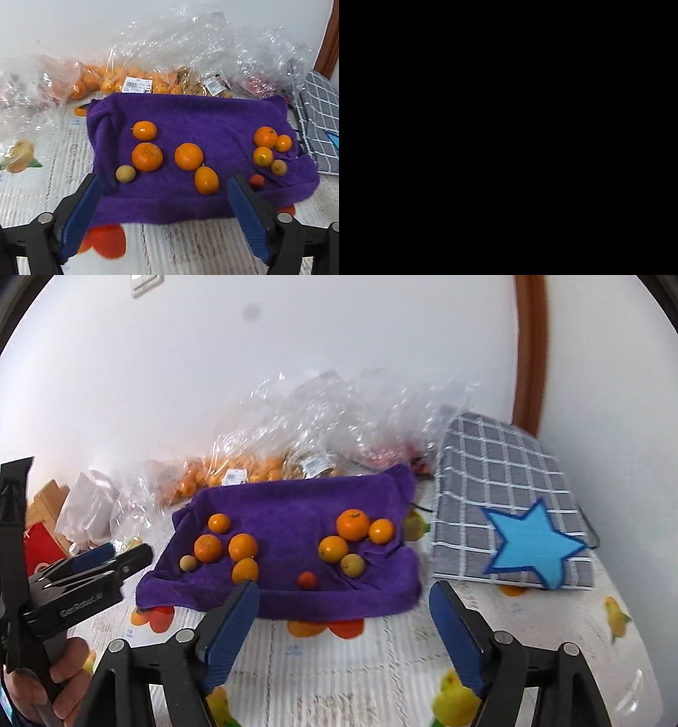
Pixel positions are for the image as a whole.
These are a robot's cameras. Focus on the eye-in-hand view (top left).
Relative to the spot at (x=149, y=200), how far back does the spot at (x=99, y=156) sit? 3.4 cm
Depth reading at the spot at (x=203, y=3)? 40.1 cm
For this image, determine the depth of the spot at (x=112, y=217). 21.8 cm
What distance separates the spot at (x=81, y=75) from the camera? 38.4 cm
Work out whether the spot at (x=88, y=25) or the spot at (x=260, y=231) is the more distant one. The spot at (x=88, y=25)
